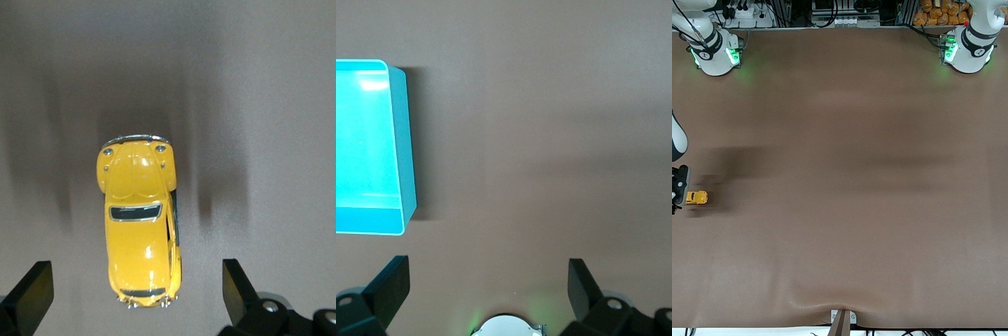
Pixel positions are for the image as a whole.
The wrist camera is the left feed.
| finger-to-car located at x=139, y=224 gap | 3.6 cm |
